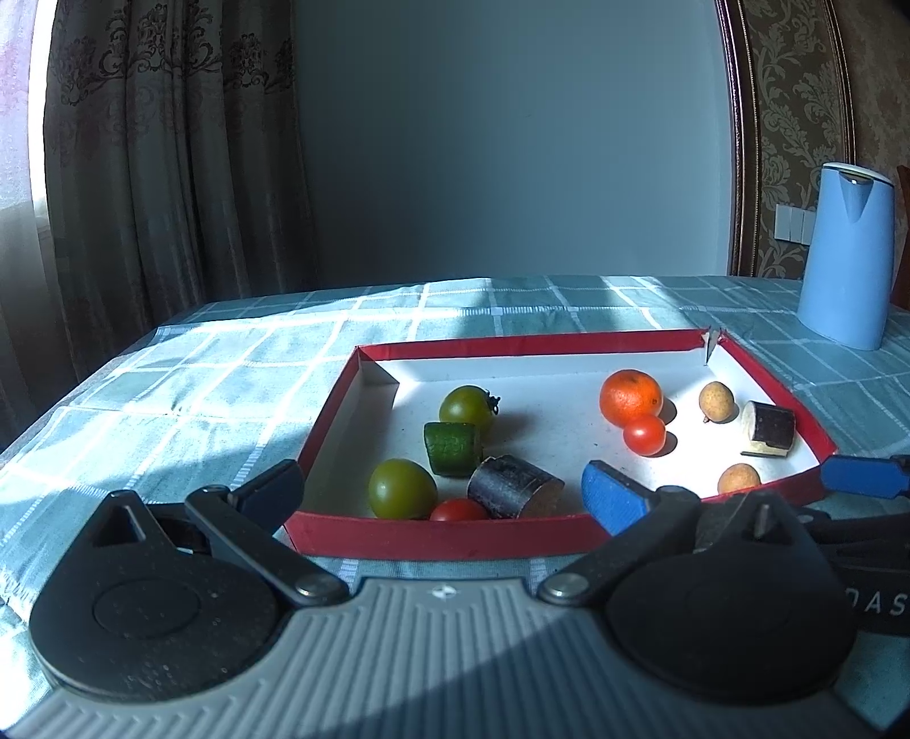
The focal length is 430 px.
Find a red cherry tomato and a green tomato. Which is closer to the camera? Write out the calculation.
Red cherry tomato: at (646, 432), depth: about 23.7 cm
Green tomato: at (402, 488), depth: about 19.6 cm
Depths: 19.6 < 23.7
Closer: green tomato
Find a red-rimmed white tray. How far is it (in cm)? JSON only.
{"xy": [390, 388], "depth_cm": 34.3}
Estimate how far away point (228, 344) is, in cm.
46.0
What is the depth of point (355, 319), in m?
0.48
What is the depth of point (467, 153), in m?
1.06
